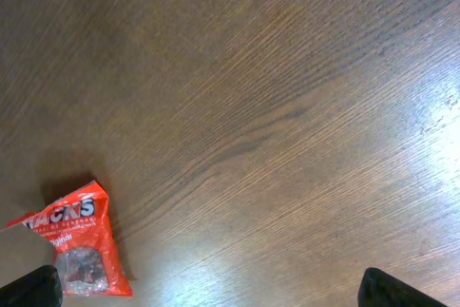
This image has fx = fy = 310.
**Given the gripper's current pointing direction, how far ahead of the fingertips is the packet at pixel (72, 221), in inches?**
The packet at pixel (72, 221): 8 inches.

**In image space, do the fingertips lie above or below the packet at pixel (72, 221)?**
The fingertips appear below the packet at pixel (72, 221) in the photo.

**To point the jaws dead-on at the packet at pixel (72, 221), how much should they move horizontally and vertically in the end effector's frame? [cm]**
Move 15 centimetres to the left and 12 centimetres down.

